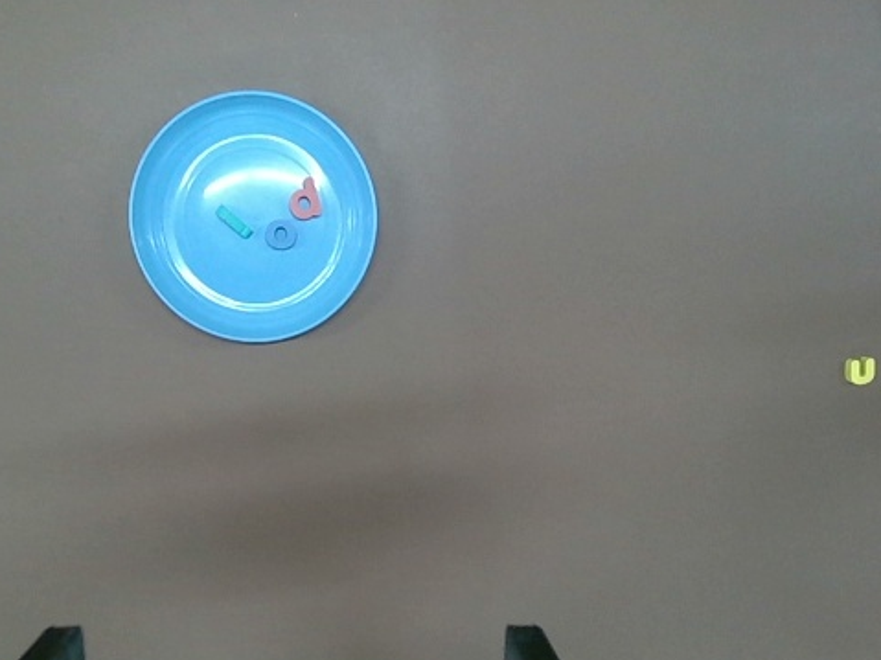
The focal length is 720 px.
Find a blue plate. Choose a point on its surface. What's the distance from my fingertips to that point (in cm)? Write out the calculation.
Where the fingertips would meet: at (297, 641), depth ≈ 16.4 cm
Blue plate: at (240, 254), depth ≈ 59.4 cm
Forward = object depth - fingertip depth = 59.4 - 16.4 = 43.0 cm
Right of the fingertips ≈ -7.5 cm
Down from the fingertips ≈ -16.0 cm
Total distance = sqrt(forward^2 + right^2 + down^2) = sqrt(43.0^2 + (-7.5)^2 + (-16.0)^2) = 46.5 cm
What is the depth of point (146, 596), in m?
0.647
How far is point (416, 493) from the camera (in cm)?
64.8
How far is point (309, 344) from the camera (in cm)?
61.8
